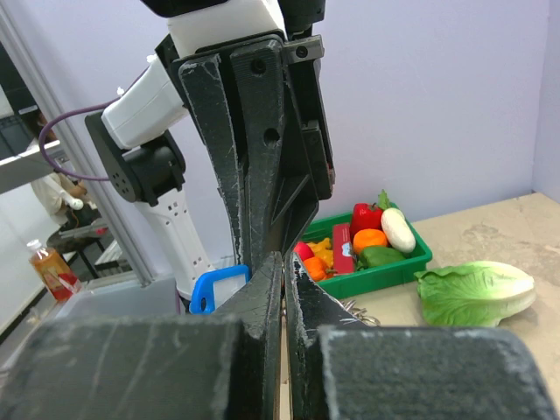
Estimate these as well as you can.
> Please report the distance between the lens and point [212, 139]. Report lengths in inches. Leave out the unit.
6.9
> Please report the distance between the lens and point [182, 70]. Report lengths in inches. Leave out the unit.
6.5
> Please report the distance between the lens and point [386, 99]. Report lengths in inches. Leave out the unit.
29.8
